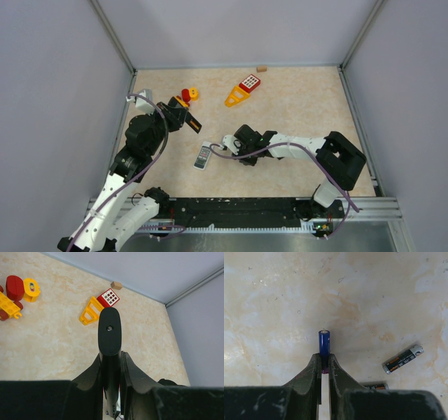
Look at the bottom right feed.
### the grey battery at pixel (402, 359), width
~1.3 cm

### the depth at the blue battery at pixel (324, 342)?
~13.7 cm

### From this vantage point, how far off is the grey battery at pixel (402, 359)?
~15.1 cm

